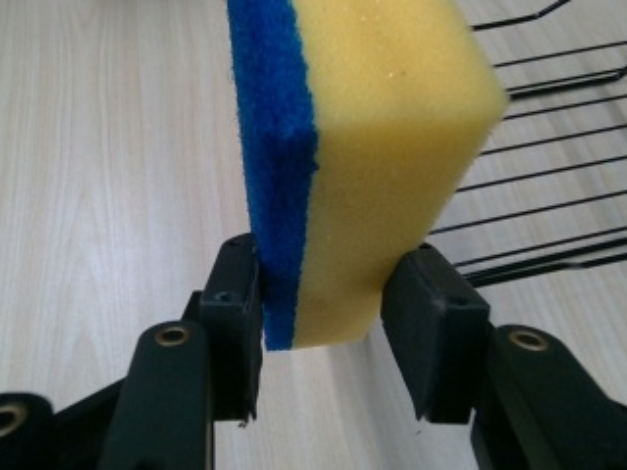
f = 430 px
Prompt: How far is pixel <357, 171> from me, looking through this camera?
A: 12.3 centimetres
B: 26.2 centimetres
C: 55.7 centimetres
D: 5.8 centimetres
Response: D: 5.8 centimetres

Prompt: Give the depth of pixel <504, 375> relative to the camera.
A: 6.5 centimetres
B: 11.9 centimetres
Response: A: 6.5 centimetres

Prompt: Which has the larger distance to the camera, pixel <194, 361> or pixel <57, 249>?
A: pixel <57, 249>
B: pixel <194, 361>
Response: A: pixel <57, 249>

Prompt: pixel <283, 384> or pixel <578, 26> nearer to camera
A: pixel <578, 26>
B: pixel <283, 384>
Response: B: pixel <283, 384>

